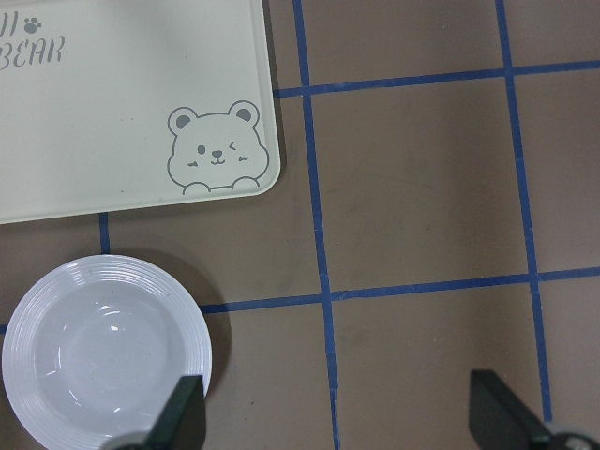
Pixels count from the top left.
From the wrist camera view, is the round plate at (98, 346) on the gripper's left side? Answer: yep
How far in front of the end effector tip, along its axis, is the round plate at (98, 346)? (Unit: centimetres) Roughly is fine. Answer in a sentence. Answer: The round plate at (98, 346) lies ahead of the gripper tips, along the gripper axis, by 32 cm.
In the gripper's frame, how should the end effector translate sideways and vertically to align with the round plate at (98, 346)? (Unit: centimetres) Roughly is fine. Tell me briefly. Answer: Move 24 cm left and 11 cm down.
